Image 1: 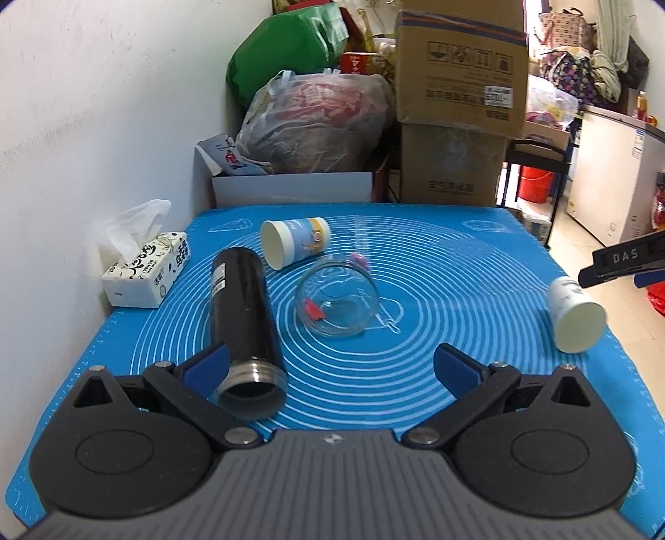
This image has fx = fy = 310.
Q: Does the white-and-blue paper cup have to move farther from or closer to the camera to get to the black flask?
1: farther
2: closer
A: 2: closer
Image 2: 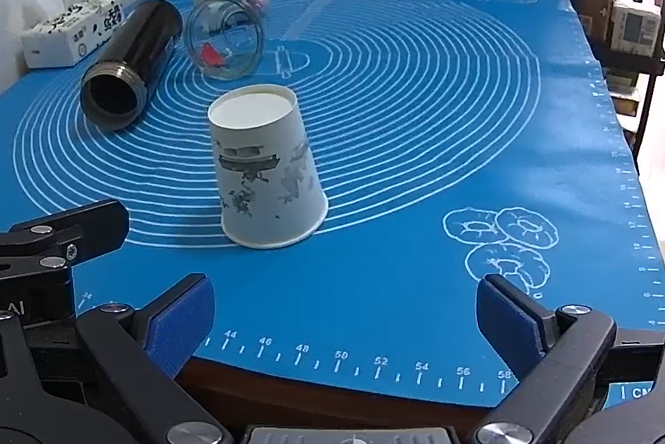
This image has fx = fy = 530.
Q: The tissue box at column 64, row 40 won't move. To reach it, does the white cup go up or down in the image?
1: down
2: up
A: 2: up
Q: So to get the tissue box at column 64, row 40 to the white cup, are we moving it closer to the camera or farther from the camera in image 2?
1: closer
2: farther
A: 1: closer
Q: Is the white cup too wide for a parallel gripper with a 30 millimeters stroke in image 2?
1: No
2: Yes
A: 2: Yes
